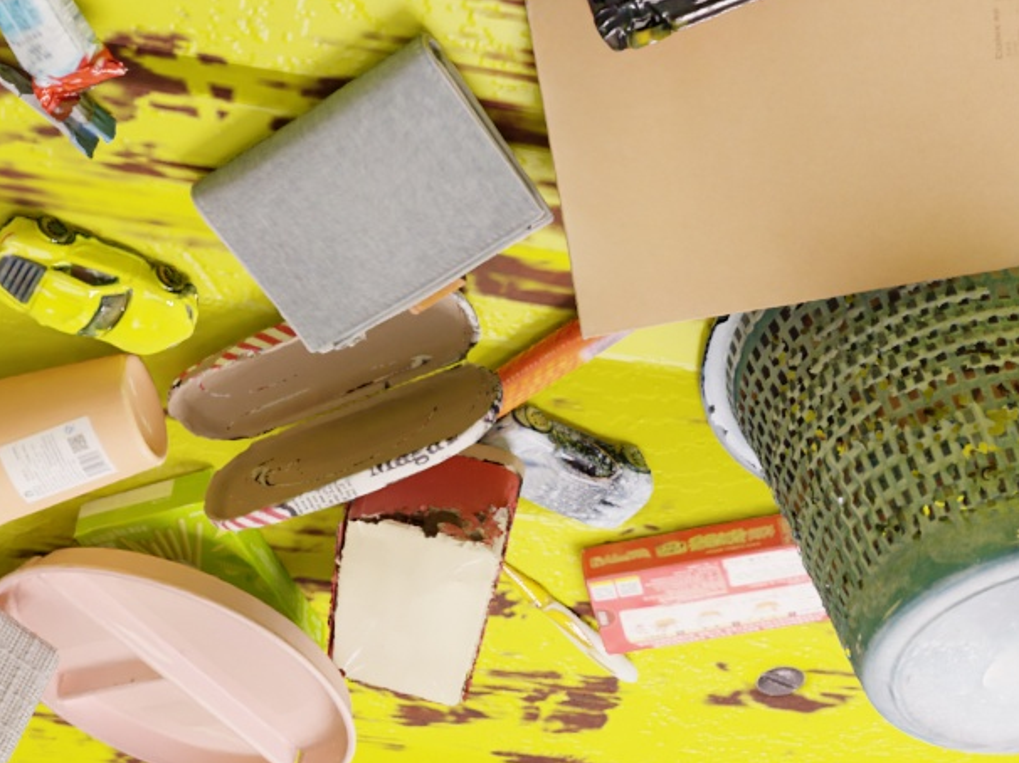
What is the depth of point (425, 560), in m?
0.781
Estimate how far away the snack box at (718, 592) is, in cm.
87.9
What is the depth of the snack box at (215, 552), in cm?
88.6
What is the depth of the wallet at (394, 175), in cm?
68.2
